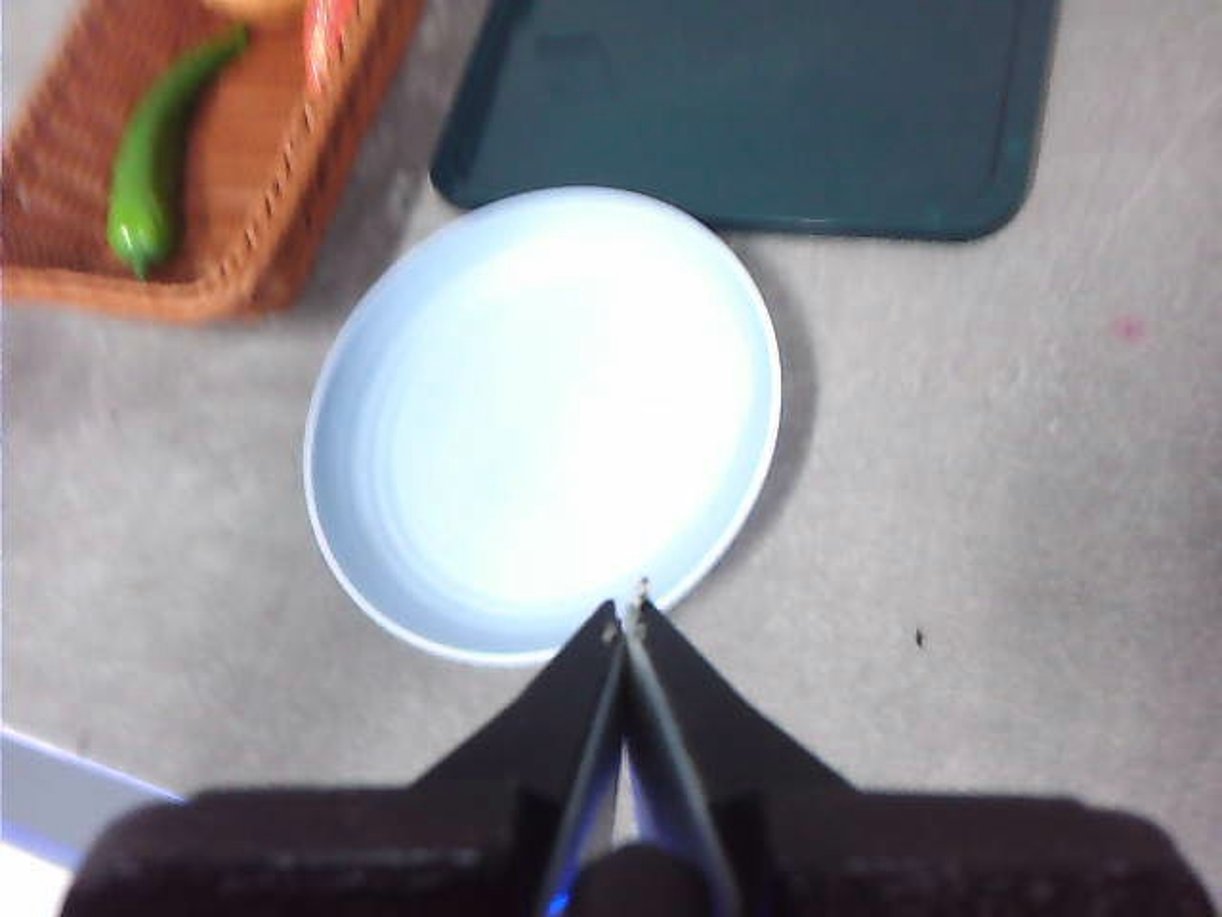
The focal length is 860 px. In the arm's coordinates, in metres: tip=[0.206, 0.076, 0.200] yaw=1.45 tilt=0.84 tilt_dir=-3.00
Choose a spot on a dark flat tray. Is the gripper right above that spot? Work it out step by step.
Dark flat tray: pixel (764, 106)
Going straight down, the gripper lands at: (774, 775)
Gap right in the picture ≈ 0.014 m
Gap up in the picture ≈ 0.273 m
Picture right, in the arm's axes = (cos(yaw), sin(yaw)) = (cos(1.45), sin(1.45)) = (0.121, 0.993)
Picture up, in the arm's axes = (-sin(yaw), cos(yaw)) = (-0.993, 0.121)
Move = gap right · picture right + gap up · picture up = 0.014 · (0.121, 0.993) + 0.273 · (-0.993, 0.121) = (-0.269, 0.047) m
New position = tip + move = (0.206, 0.076) + (-0.269, 0.047) = (-0.063, 0.123) m
Length of the move = √((-0.269)² + 0.047²) = 0.273 m
Lined up (within 0.02 m)? 0.273 ≥ 0.02, so no
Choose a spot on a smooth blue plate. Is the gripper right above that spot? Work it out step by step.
Smooth blue plate: pixel (537, 423)
Going straight down, the gripper lands at: (774, 775)
Gap right in the picture ≈ -0.090 m
Gap up in the picture ≈ 0.139 m
Picture right, in the arm's axes = (cos(yaw), sin(yaw)) = (cos(1.45), sin(1.45)) = (0.121, 0.993)
Picture up, in the arm's axes = (-sin(yaw), cos(yaw)) = (-0.993, 0.121)
Move = gap right · picture right + gap up · picture up = -0.090 · (0.121, 0.993) + 0.139 · (-0.993, 0.121) = (-0.149, -0.073) m
New position = tip + move = (0.206, 0.076) + (-0.149, -0.073) = (0.057, 0.003) m
Length of the move = √((-0.149)² + (-0.073)²) = 0.166 m
Lined up (within 0.02 m)? 0.166 ≥ 0.02, so no
